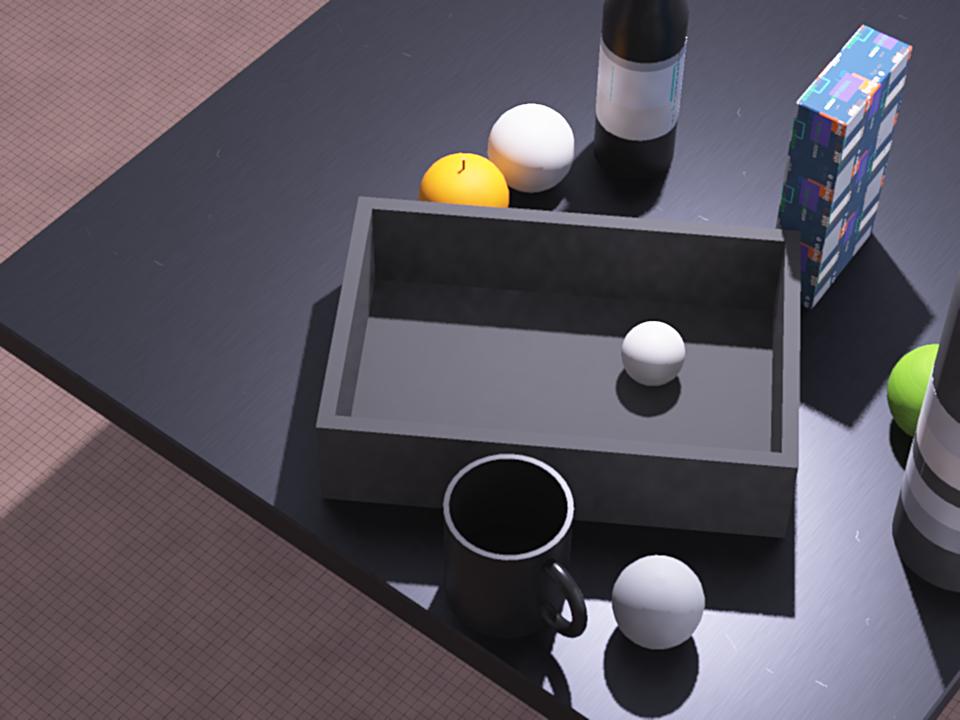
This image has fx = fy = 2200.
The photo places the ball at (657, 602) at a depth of 1.32 m.
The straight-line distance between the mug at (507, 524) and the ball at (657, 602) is 0.13 m.
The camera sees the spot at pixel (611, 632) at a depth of 1.37 m.
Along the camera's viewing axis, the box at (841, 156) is 1.42 m out.
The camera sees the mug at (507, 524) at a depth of 1.40 m.
